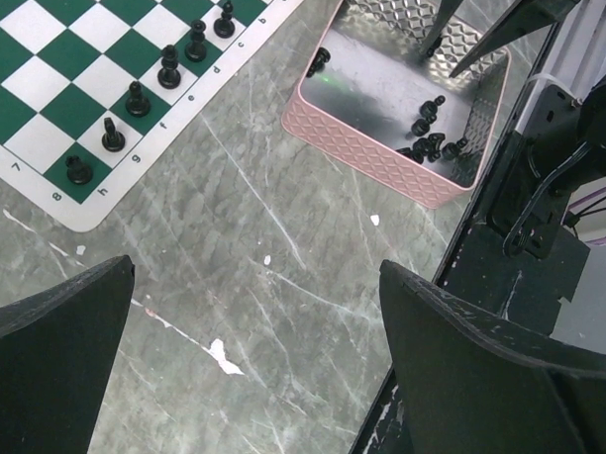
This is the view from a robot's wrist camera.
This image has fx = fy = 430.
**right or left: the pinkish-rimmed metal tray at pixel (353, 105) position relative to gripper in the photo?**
right

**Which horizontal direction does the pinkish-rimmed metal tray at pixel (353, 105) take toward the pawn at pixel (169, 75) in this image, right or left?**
left

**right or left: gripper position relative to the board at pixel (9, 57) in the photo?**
right

